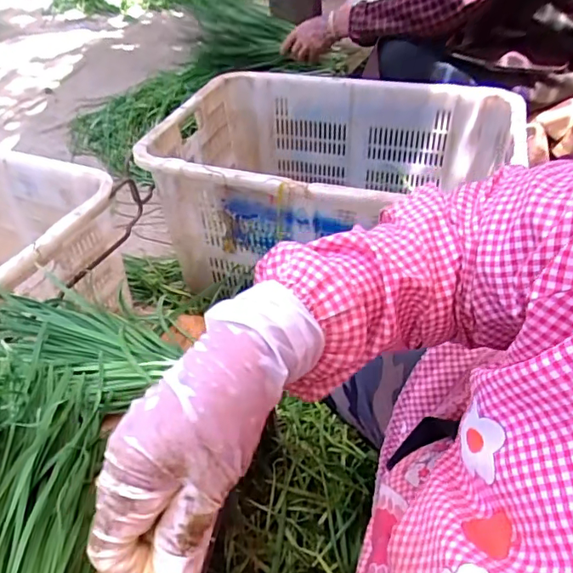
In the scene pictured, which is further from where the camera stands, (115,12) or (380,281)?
(115,12)

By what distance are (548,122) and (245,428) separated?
3.728 ft

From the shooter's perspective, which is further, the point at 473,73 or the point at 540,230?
the point at 473,73

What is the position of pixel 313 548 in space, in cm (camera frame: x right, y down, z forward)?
(3.2, 31.5, 61.3)

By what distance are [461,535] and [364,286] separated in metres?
0.140

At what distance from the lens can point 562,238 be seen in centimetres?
25.3

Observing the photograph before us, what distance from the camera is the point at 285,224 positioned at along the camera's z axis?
0.862 metres

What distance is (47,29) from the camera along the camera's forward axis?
2.250 m

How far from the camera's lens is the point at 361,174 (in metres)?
1.197

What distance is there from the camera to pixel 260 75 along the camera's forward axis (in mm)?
1090

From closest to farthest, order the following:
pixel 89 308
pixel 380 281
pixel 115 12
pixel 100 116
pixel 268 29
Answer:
1. pixel 380 281
2. pixel 89 308
3. pixel 268 29
4. pixel 100 116
5. pixel 115 12

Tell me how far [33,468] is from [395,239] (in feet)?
1.178

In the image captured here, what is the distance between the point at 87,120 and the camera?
5.459ft

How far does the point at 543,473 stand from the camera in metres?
0.244

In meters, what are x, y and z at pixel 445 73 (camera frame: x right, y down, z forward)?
(0.330, -0.443, 1.062)

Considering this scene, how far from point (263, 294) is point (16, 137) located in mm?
1668

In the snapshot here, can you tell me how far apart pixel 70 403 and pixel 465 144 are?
0.910 metres

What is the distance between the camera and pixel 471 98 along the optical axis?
39.84 inches

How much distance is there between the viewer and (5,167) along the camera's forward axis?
0.942 metres

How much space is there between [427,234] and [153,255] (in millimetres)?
992

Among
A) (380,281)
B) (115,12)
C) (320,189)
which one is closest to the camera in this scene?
(380,281)

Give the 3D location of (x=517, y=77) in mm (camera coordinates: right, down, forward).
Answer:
(486, -440, 1075)
